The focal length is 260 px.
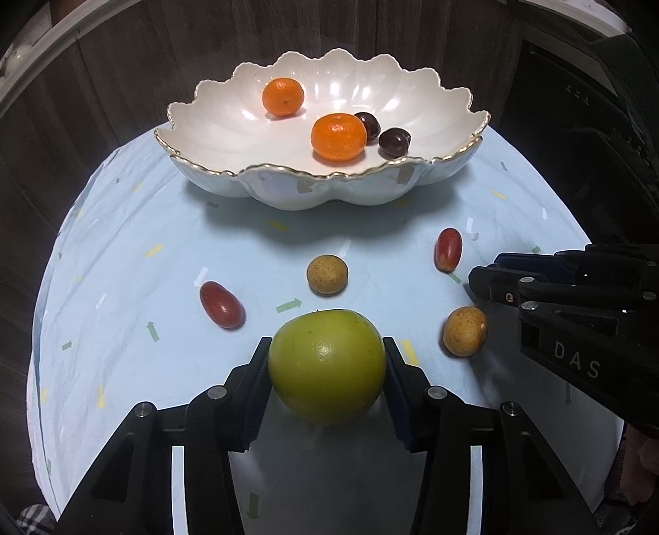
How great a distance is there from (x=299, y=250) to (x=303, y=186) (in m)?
0.06

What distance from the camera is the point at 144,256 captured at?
16.8cm

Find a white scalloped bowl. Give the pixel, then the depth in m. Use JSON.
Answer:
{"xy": [210, 129], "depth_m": 0.220}

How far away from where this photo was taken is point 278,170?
4.27 inches

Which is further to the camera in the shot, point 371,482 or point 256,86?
point 256,86

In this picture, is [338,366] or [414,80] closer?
[338,366]

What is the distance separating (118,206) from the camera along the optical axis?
0.669 ft

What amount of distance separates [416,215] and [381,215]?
1.07 inches

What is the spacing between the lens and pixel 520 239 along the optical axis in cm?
16.9

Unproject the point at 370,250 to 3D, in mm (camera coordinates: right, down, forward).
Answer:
(26, -11, 168)

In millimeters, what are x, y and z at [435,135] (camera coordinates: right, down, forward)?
(102, -128, 215)

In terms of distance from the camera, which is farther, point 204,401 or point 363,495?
point 363,495

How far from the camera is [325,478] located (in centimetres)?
9.5

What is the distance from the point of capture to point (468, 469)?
41mm

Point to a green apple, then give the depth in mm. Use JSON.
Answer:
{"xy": [327, 366], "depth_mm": 84}

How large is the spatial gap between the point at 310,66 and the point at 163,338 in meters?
0.34

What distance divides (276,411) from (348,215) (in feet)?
0.45

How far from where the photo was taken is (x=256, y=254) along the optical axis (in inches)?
6.64

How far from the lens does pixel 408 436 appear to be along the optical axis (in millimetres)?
63
